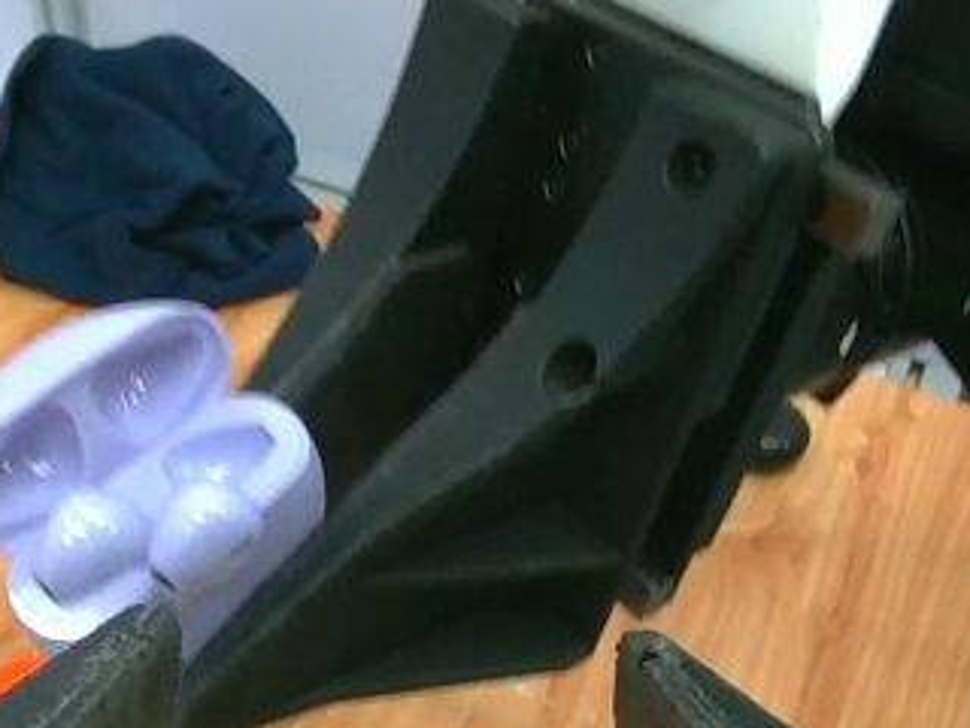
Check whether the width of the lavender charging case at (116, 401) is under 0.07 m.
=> yes
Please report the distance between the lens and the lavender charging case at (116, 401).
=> The depth is 169 mm.
